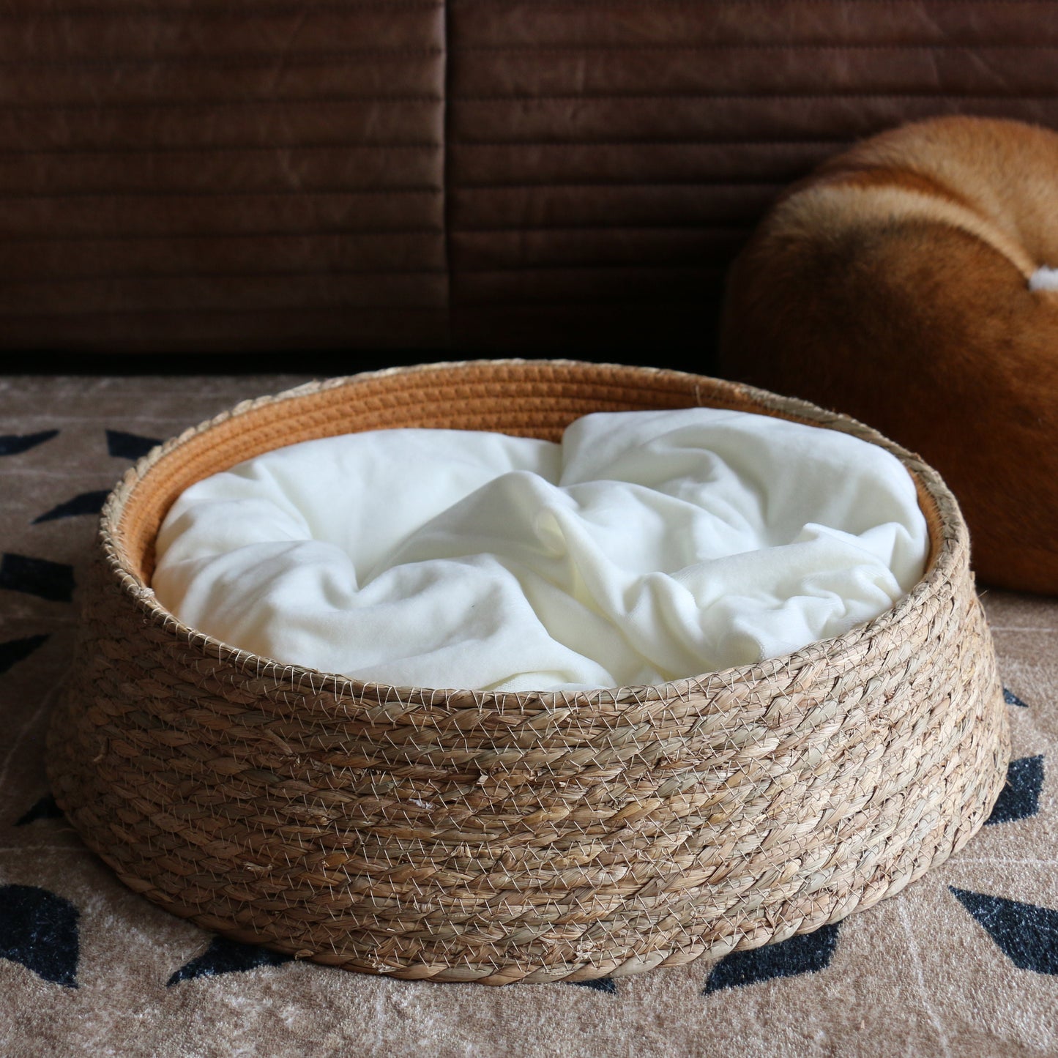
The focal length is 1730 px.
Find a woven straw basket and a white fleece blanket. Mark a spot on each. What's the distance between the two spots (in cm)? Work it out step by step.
Woven straw basket: pixel (515, 768), depth ≈ 81.6 cm
White fleece blanket: pixel (545, 551), depth ≈ 96.2 cm
Offset in the image plane ≈ 10.2 cm
Depth offset = 96.2 - 81.6 = 14.6 cm
Total distance = sqrt(offset in the image plane^2 + depth offset^2) = sqrt(10.2^2 + 14.6^2) = 17.8 cm
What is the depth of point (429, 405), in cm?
122.6
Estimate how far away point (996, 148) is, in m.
1.344
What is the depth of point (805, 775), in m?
0.852
